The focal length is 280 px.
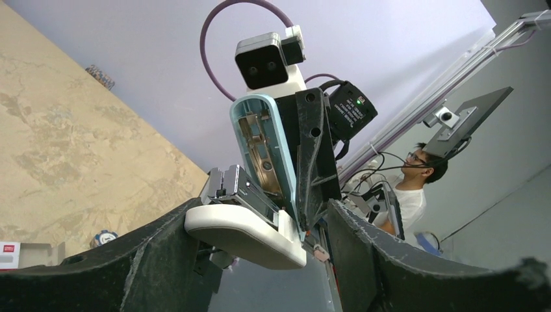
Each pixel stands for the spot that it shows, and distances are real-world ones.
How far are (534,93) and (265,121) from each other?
121.85 inches

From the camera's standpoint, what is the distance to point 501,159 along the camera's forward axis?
2.566m

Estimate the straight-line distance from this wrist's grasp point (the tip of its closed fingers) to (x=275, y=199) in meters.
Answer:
0.032

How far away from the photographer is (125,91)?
31.89 inches

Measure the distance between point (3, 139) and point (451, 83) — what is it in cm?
100.6

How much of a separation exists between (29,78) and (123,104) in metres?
0.220

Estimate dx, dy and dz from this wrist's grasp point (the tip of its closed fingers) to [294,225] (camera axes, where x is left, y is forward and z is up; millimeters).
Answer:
(-16, 20, -16)

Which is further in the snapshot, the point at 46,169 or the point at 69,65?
the point at 69,65

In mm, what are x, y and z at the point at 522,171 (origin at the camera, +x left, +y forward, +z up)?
(-2313, 2628, -128)

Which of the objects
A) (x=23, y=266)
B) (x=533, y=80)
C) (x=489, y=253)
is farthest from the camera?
(x=489, y=253)

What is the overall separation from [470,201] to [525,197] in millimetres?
479

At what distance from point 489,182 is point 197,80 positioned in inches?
116.74

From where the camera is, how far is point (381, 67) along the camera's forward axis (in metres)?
0.820

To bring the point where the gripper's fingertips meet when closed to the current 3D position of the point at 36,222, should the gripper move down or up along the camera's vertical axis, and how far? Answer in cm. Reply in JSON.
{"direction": "down", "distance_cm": 6.8}

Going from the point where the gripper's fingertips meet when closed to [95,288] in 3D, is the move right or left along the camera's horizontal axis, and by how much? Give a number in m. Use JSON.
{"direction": "left", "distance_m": 0.031}

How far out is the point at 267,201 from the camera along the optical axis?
0.154m

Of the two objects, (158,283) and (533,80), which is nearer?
(158,283)

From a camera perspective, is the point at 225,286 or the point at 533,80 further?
the point at 533,80

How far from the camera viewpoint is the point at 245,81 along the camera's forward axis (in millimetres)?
266

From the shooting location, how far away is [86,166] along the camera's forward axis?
0.536 metres

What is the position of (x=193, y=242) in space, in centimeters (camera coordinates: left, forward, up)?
(3.9, 12.6, -3.8)

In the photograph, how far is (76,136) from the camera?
56.7 centimetres

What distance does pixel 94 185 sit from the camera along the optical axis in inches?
20.39

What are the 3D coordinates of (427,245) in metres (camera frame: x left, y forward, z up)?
(-1.494, 2.796, -0.877)

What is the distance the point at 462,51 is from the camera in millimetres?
814

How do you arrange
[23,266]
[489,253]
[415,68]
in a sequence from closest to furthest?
1. [23,266]
2. [415,68]
3. [489,253]

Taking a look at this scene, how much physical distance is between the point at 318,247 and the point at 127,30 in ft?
3.095
